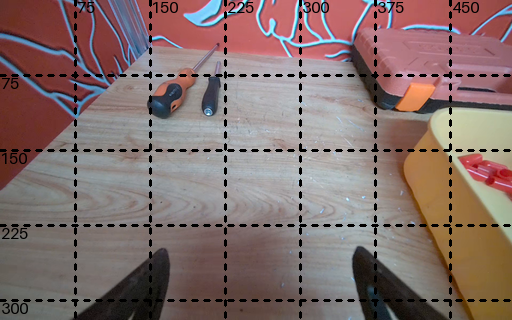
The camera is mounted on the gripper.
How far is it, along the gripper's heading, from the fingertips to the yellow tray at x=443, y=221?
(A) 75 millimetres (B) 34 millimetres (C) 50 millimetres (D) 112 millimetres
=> C
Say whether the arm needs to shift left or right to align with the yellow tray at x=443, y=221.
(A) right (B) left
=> A
